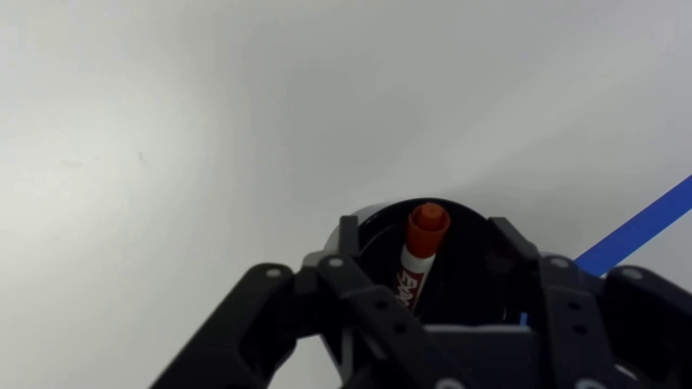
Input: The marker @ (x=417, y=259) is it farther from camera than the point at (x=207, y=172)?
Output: no
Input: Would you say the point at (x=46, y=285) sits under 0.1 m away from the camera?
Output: no
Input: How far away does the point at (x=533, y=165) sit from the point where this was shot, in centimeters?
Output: Looks like 30.5 cm.
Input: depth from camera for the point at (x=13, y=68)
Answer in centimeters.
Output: That's 25.2 cm.
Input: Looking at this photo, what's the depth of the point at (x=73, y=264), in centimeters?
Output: The point at (x=73, y=264) sits about 26.0 cm away.
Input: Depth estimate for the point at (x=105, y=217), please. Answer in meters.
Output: It's about 0.262 m away.
